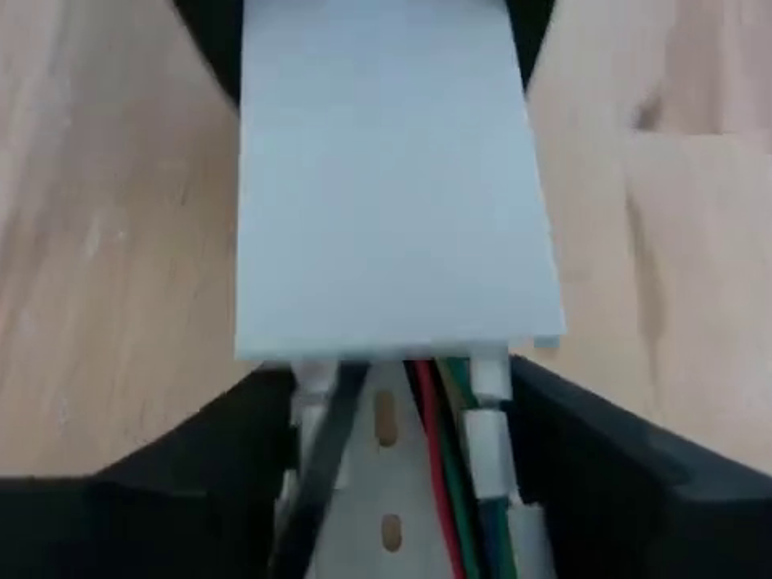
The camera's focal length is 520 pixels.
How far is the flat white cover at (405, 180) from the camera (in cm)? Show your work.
Physical span ≈ 4.9 cm
Edges: (238, 180), (539, 180)
Span in pixels = 539 - 238 = 301 px
Depth = focal length * physical span / span in pixels = 520 * 4.9 / 301 = 8.5 cm
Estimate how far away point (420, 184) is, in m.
0.084
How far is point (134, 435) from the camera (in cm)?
12.5
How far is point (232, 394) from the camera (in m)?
0.085
